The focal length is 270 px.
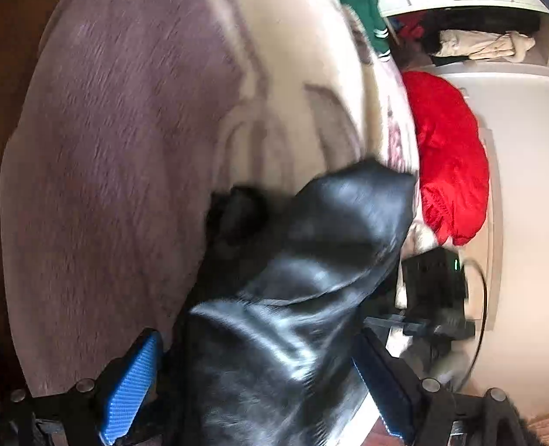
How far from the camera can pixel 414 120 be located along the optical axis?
1.07m

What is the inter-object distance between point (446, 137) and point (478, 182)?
0.33 meters

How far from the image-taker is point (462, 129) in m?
1.10

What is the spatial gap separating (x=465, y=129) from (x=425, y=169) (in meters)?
0.46

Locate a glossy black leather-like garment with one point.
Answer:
(297, 308)

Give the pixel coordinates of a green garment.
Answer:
[357,0]

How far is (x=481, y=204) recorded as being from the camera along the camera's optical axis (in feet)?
3.90

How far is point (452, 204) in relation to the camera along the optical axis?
3.651ft

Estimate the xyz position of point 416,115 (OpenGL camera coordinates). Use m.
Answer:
(0.672, 0.523, -1.067)

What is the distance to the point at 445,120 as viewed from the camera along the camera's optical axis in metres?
1.07

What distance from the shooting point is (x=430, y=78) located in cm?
113.3

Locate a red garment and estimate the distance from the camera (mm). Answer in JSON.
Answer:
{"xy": [448, 156], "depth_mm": 1052}

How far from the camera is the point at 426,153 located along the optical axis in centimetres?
105.5

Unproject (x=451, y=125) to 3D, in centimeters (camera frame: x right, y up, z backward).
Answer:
(90.1, 52.2, -108.0)

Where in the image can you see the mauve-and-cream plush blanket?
[102,156]

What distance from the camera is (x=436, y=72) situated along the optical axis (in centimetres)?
150.6
